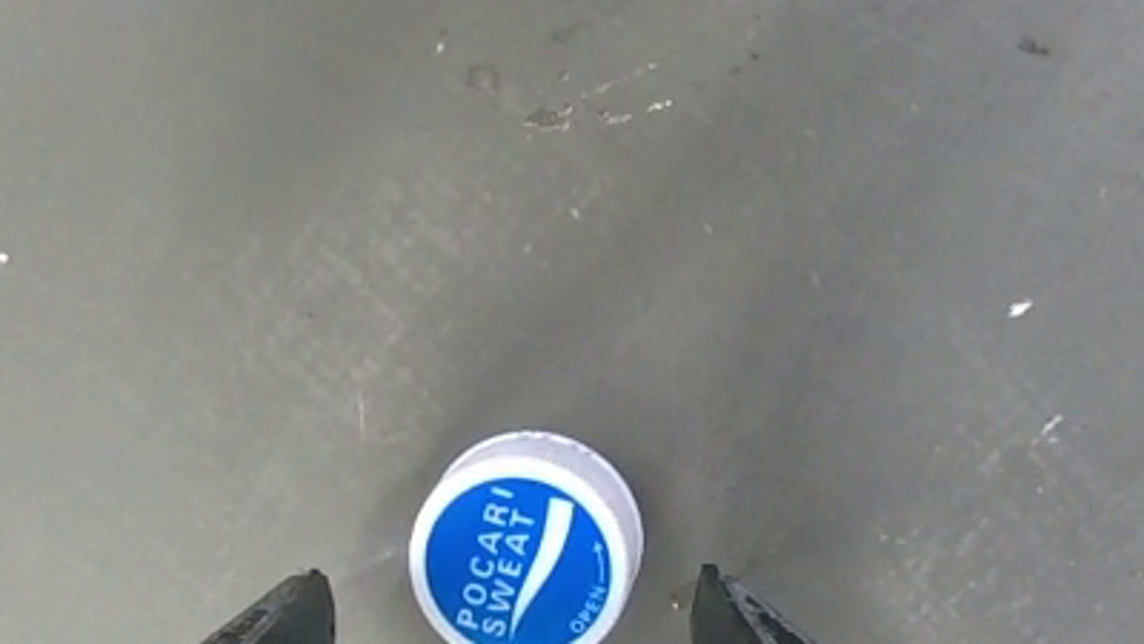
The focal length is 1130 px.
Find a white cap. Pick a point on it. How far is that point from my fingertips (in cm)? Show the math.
Where the fingertips would meet: pixel (512, 600), depth ~ 14.9 cm
White cap: pixel (524, 550), depth ~ 14.6 cm
Forward = object depth - fingertip depth = 14.6 - 14.9 = -0.3 cm
Right of the fingertips ~ 0.2 cm
Down from the fingertips ~ -0.7 cm
Total distance = sqrt(forward**2 + right**2 + down**2) = sqrt((-0.3)**2 + 0.2**2 + (-0.7)**2) = 0.8 cm
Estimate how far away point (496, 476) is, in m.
0.145
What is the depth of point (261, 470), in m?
0.165
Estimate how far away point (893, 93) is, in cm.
14.1
